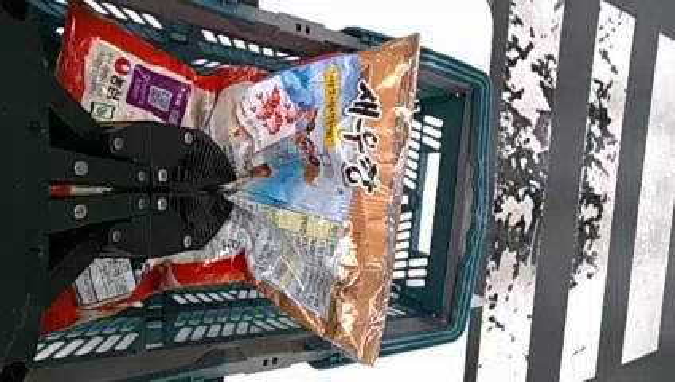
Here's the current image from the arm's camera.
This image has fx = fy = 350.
> point column 557, row 54 vs point column 621, row 116, which is further away
point column 621, row 116
> point column 650, row 101 vs point column 500, row 67, which is further away
point column 650, row 101
> Say the depth of point column 540, row 53. Give it in m. Round it. Just the number.
1.7
> Let me check the distance from point column 557, row 54 to point column 508, row 150. Give it in m. Round it. Just the number.
0.6
> Need depth of point column 508, row 150 from the camera. Give it in m. Round it. Just the number.
1.6
> From the camera's point of view, is point column 473, row 322 more than 0.9 metres away? Answer yes or no.
Yes
> What's the as-the-crow-flies distance from point column 473, row 322 to point column 650, row 101? Give it in m. Round it. Just the number.
2.0
> What's the length of the vector from point column 621, row 116 to point column 540, row 53? Give it in m. Round it. Just the number.
0.9
